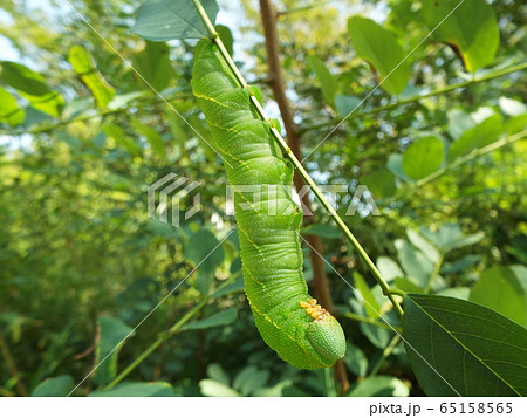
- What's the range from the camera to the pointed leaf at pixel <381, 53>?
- Somewhere near 21.9 cm.
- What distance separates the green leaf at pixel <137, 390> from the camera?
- 21.3 cm or so.
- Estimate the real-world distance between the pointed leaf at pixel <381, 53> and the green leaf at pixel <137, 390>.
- Around 18.2 cm, point to point.
